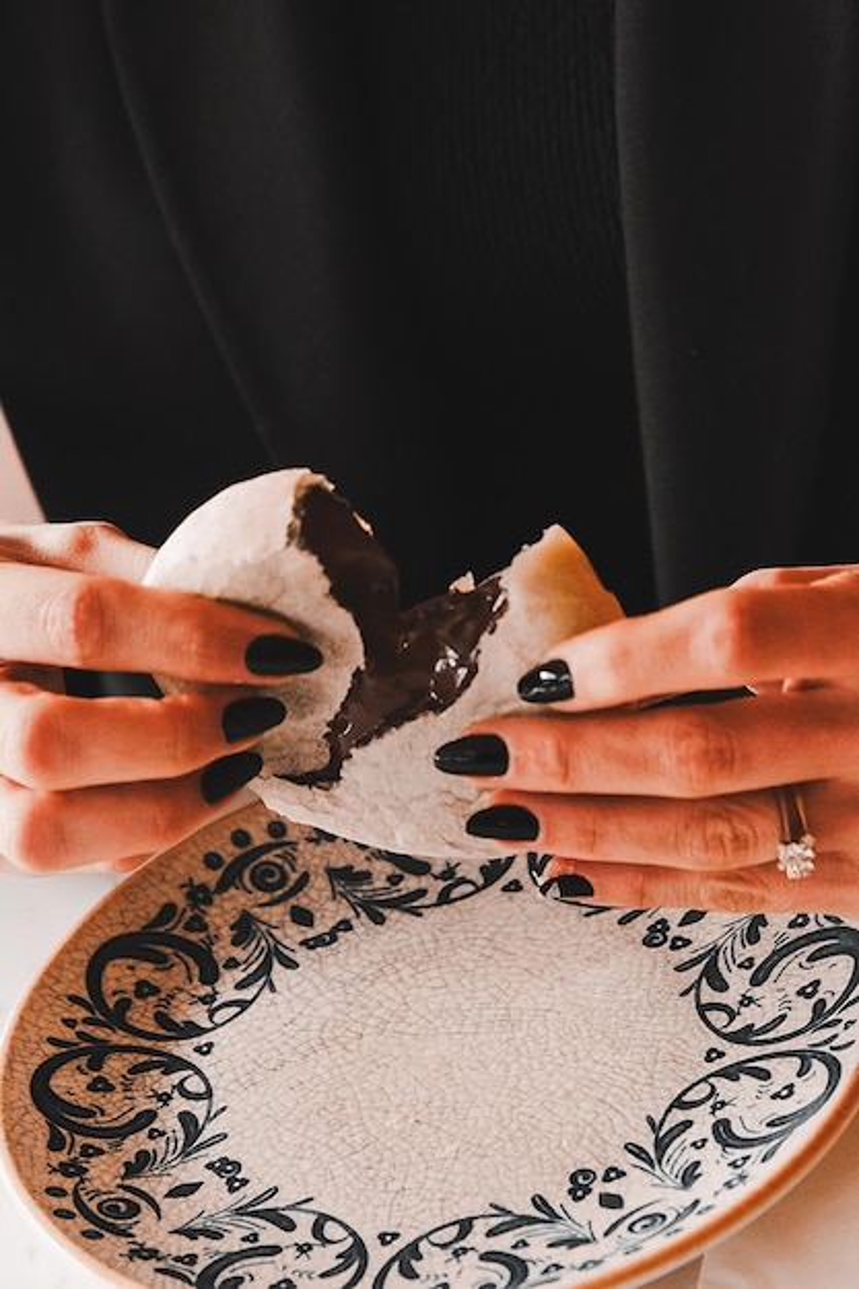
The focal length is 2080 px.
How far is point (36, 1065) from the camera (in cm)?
47.5
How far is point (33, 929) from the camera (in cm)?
55.4
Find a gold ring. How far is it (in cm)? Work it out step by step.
Location: (794, 834)
Endpoints: (787, 785), (800, 876)
Size in the image = √((800 − 787)² + (876 − 785)²) = 92 px
Real size ≈ 1.9 cm
Distance from the camera = focal length × real size ÷ size in the image = 2080 × 1.9 ÷ 92 = 43.0 cm
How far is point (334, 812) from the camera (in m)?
0.464
